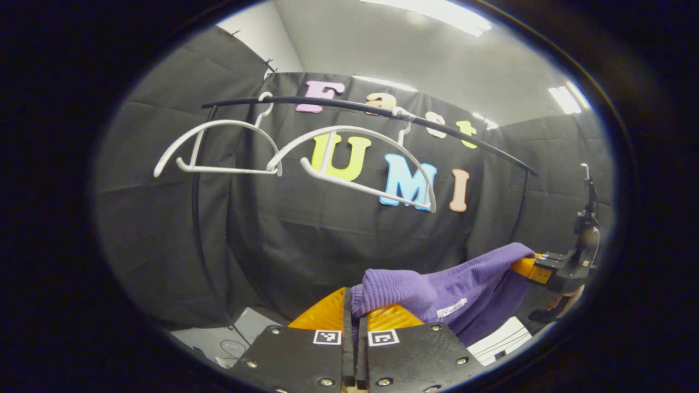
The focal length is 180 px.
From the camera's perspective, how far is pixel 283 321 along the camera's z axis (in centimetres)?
102.4

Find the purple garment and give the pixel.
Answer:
[437, 286]

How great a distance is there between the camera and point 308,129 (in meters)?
1.021

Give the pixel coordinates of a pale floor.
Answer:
(218, 341)

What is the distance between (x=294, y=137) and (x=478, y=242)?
143.9 cm

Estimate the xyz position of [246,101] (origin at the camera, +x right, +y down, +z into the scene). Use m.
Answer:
(-0.243, -0.264, 0.296)

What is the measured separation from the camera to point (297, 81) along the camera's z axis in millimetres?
1016

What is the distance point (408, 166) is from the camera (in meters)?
1.008

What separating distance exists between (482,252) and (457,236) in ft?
0.765

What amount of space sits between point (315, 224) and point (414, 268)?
66.9cm

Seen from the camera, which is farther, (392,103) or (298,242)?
(392,103)

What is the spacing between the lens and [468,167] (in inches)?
39.90

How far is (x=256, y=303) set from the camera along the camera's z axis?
103.0cm

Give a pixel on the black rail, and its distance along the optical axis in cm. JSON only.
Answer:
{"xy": [349, 105], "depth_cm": 30.6}

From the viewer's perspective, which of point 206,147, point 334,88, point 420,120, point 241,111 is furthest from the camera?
point 334,88

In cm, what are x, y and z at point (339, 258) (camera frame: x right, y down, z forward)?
(-4.9, 37.3, 91.7)

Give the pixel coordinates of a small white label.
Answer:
[451, 308]

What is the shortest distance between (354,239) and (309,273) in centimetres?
36.1

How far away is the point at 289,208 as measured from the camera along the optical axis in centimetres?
93.9

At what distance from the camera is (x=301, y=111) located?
3.314 feet

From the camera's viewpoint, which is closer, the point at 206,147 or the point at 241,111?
the point at 206,147
